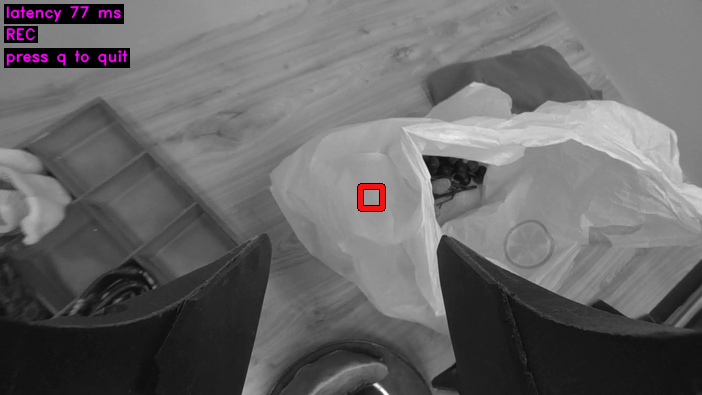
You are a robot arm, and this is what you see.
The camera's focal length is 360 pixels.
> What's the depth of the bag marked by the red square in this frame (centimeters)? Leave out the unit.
28.5
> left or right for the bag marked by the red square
right
